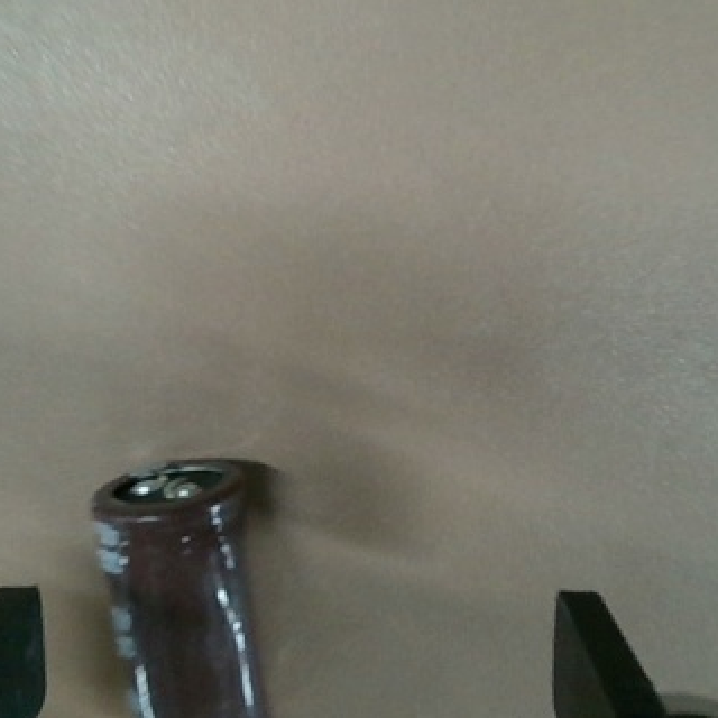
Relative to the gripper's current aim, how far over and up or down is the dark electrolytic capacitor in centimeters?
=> 2.3 centimeters to the left; 2.4 centimeters up
